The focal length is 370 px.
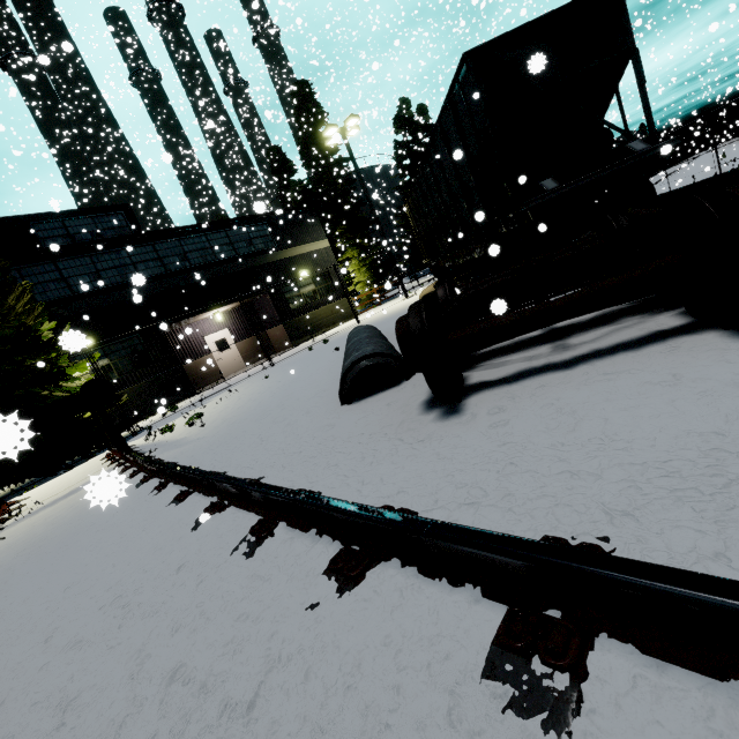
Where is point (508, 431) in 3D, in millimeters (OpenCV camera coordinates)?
(933, 414, 2477)

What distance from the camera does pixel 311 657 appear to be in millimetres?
1307

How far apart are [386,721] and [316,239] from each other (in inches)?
989

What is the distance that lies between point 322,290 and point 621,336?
72.1ft

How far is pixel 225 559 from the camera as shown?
2.17 meters

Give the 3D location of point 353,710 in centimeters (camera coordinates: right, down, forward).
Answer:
(-5, 101, 109)

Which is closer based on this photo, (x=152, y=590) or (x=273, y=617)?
(x=273, y=617)

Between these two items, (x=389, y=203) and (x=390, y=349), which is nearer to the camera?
(x=390, y=349)

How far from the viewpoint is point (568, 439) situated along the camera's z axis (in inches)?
82.7

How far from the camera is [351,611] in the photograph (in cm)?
141

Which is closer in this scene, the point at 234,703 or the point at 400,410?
the point at 234,703

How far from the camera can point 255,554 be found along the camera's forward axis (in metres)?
2.09

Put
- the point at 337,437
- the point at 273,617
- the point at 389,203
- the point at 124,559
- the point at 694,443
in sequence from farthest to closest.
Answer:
the point at 389,203 → the point at 337,437 → the point at 124,559 → the point at 694,443 → the point at 273,617

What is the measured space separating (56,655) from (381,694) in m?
2.02

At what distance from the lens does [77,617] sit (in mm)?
2264

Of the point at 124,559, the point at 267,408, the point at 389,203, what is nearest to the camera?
the point at 124,559

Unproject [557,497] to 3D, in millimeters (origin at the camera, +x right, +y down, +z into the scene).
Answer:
(807, 549, 1590)

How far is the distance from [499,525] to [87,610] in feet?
8.47

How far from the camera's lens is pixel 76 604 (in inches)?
95.6

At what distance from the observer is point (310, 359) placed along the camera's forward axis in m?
11.9

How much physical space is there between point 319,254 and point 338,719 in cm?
2468

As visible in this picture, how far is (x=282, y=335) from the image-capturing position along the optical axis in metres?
22.0

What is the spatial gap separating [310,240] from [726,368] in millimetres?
23794
